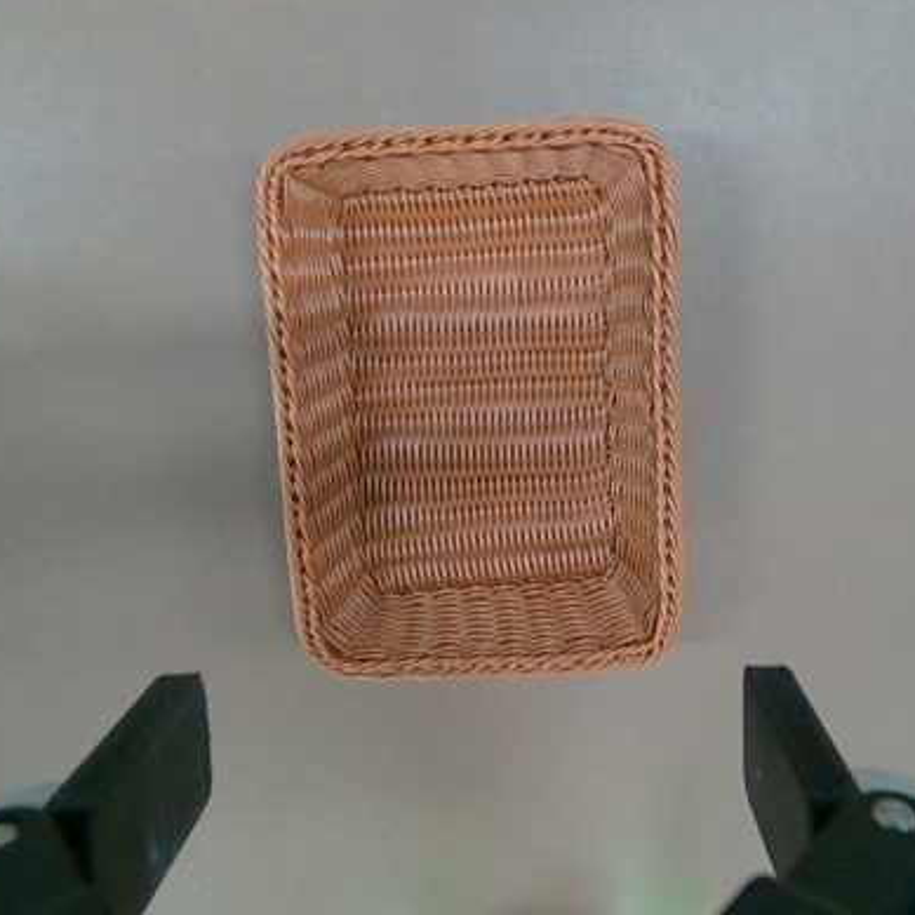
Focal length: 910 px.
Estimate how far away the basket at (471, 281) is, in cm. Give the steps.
Real size ≈ 34.0 cm
Edge pixels: (462, 128), (492, 671)
Size in the image = sqrt((492 - 462)^2 + (671 - 128)^2) = 544 px
Distance = focal length * real size / size in the image = 910 * 34.0 / 544 = 56.9 cm
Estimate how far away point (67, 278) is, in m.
0.609
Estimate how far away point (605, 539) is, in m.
0.628
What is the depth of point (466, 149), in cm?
53.0
